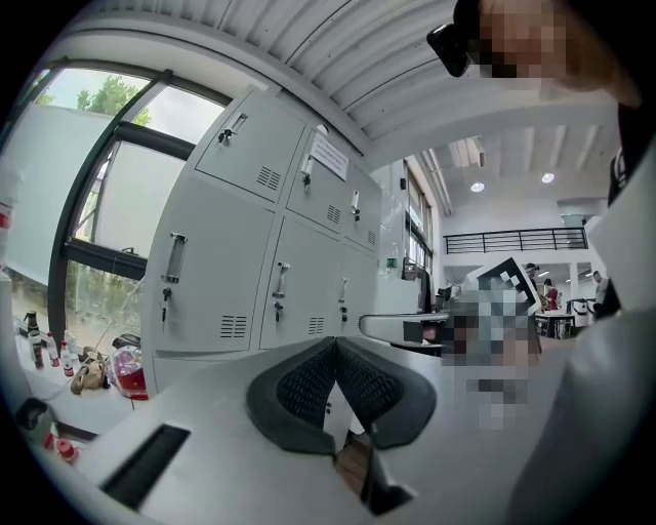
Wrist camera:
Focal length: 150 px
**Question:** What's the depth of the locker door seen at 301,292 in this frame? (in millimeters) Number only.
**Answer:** 509

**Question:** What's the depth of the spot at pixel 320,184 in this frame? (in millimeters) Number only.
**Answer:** 573

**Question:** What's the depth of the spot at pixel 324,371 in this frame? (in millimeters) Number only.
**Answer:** 89

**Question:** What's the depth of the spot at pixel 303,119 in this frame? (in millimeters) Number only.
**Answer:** 512

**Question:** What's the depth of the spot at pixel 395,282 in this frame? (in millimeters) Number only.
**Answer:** 857

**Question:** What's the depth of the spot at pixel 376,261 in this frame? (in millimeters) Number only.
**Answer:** 841

